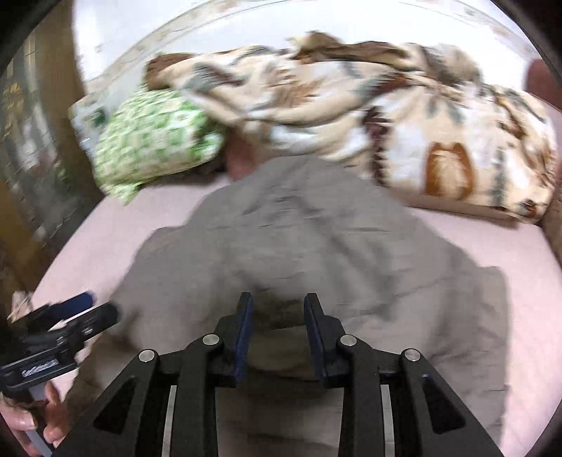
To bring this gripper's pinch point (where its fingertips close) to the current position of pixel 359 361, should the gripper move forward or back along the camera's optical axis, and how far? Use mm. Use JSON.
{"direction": "back", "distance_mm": 67}

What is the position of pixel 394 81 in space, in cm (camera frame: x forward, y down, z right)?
(26.8, -29.3, 21.3)

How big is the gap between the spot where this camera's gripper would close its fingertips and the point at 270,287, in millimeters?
38

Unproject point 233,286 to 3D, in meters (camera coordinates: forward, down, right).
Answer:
(0.179, 0.037, -0.038)

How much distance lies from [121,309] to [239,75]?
0.465m

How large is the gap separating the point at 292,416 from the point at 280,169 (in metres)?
0.249

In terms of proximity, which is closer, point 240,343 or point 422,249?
point 240,343

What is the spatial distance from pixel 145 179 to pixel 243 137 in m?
0.333

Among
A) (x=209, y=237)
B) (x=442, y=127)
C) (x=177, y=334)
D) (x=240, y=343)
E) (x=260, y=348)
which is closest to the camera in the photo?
(x=240, y=343)

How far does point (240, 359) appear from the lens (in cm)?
7.0

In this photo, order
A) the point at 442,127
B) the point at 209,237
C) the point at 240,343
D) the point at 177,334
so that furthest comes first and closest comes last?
the point at 442,127 > the point at 209,237 > the point at 177,334 > the point at 240,343

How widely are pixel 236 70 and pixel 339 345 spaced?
0.524 metres

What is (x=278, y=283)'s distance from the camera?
0.166m

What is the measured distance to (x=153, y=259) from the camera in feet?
0.791

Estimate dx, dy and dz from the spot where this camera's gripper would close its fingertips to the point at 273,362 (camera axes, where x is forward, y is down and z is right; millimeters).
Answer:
(7, 49, -4)

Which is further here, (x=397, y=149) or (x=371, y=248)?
(x=397, y=149)

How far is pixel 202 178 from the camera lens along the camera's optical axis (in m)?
0.508

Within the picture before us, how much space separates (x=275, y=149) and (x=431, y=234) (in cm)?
27.6

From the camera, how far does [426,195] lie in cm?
31.1

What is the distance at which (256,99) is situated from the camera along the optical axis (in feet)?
1.028

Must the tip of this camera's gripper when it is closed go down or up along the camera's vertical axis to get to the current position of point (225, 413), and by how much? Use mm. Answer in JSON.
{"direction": "down", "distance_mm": 106}

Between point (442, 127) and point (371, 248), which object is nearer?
point (371, 248)

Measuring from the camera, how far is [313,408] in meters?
0.129

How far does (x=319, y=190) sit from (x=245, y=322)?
0.555ft

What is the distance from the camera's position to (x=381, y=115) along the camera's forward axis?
290mm

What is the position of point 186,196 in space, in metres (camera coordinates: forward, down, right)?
(0.462, -0.105, -0.210)

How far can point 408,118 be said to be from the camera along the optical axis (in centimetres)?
27.8
